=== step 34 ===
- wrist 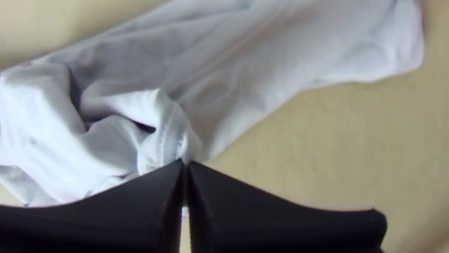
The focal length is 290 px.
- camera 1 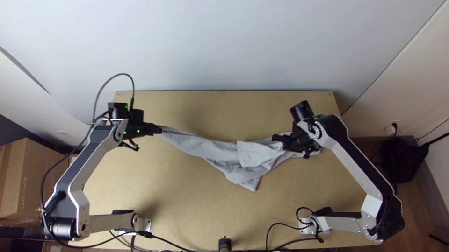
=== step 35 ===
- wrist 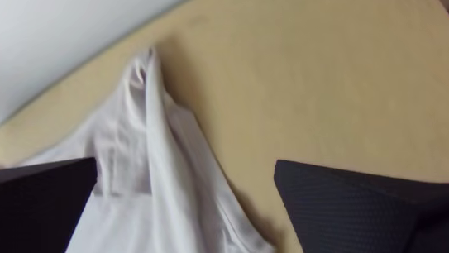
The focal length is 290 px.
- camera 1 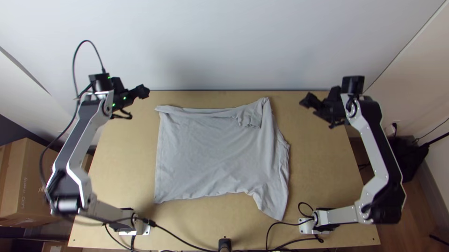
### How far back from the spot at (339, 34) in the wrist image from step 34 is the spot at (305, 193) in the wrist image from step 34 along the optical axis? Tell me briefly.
75 millimetres behind.

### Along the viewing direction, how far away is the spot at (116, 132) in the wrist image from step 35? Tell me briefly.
391 millimetres.

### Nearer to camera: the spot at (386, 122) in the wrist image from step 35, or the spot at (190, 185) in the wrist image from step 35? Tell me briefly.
It looks like the spot at (386, 122) in the wrist image from step 35 is nearer.

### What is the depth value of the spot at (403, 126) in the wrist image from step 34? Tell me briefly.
Roughly 247 millimetres.

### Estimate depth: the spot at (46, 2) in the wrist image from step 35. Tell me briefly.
The depth is 329 millimetres.

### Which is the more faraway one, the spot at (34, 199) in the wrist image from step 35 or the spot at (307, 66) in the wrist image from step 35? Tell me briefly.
The spot at (307, 66) in the wrist image from step 35 is farther.

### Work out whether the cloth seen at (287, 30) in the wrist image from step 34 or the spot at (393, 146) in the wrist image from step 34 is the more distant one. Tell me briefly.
Farther: the spot at (393, 146) in the wrist image from step 34

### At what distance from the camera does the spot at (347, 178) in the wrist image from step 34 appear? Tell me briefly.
Estimated at 257 millimetres.

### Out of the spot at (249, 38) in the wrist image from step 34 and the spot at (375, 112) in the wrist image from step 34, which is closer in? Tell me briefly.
Closer: the spot at (249, 38) in the wrist image from step 34

